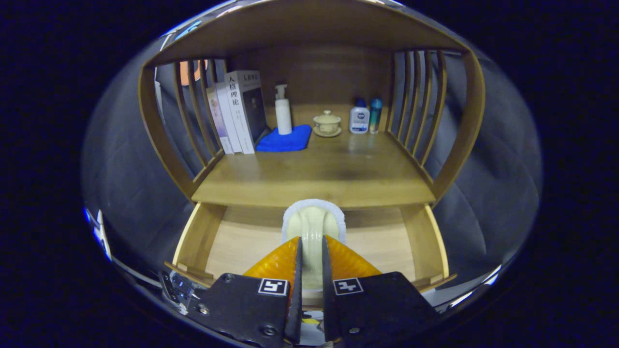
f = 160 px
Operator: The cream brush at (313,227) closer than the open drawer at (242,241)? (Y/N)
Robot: Y
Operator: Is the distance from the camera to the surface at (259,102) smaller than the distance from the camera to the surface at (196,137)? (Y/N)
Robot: N
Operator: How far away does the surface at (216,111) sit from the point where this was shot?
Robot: About 31.3cm
